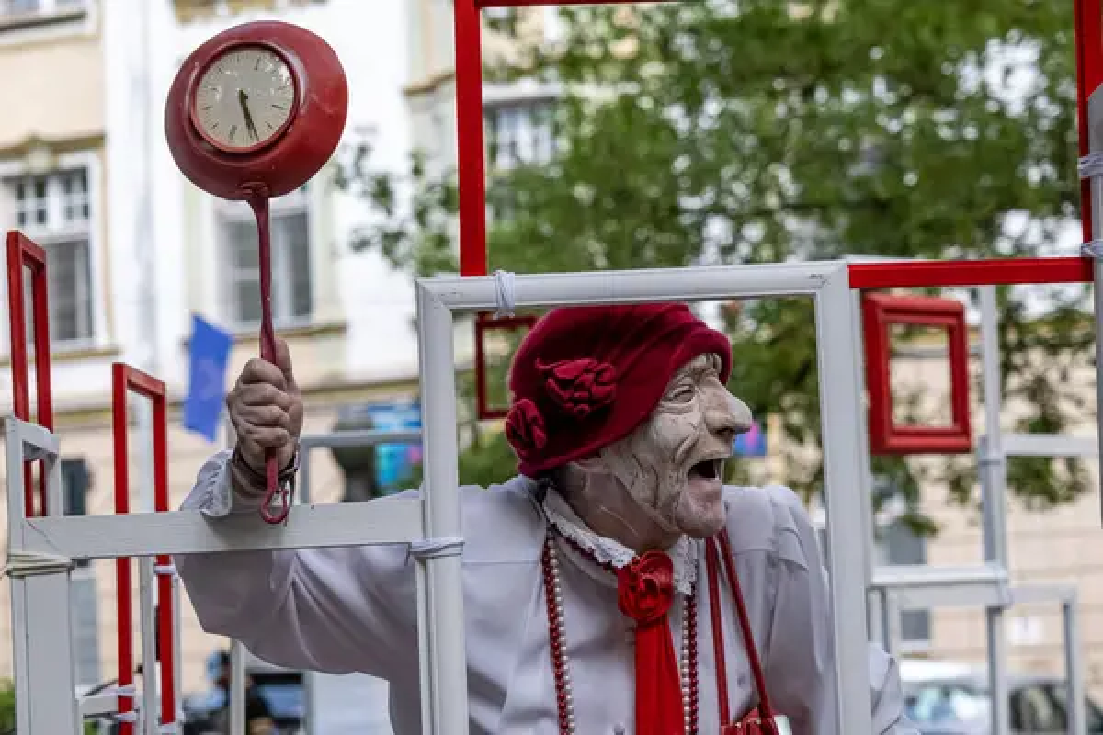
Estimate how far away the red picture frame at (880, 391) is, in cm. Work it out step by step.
Endpoints: (913, 294), (920, 453)
Real size ≈ 34.6 cm
Apparent size = √((920 - 913)² + (453 - 294)²) = 159 px
Focal length ≈ 2920 px
Depth = focal length × real size / apparent size = 2920 × 34.6 / 159 = 635.4 cm
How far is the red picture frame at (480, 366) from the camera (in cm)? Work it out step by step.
Endpoints: (505, 315), (499, 418)
Real size ≈ 18.5 cm
Apparent size = √((505 - 499)² + (418 - 315)²) = 103 px
Depth = focal length × real size / apparent size = 2920 × 18.5 / 103 = 524.5 cm
